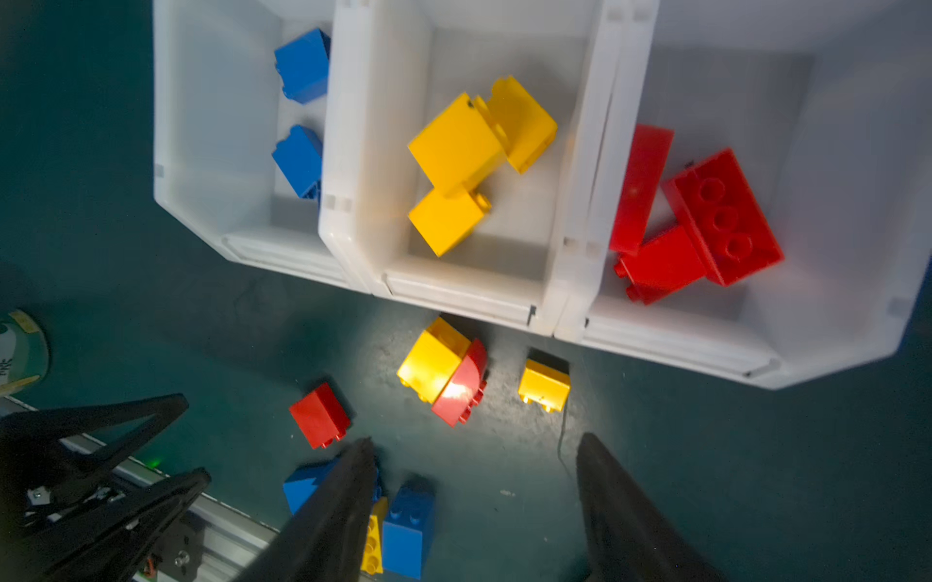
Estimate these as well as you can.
Okay, and how long is the red lego at (710, 195)? Use centimetres. A rough figure will do. Answer in a sentence.
Answer:
Measured along its longest side, the red lego at (710, 195) is about 6 cm.
How wide is the yellow lego at (432, 362) from the gripper's point of view? Use centimetres. A rough figure will do. Answer in a sentence.
Answer:
The real-world width of the yellow lego at (432, 362) is close to 3 cm.
What does the yellow brick at (444, 217) measure across? Use centimetres. A rough figure will do. Answer in a sentence.
Answer:
In reality, the yellow brick at (444, 217) is 4 cm wide.
Please report the distance between the lens and the yellow lego at (432, 362). Use centimetres. A rough figure will do. Answer in a sentence.
Answer:
The yellow lego at (432, 362) appears at a camera distance of 22 cm.
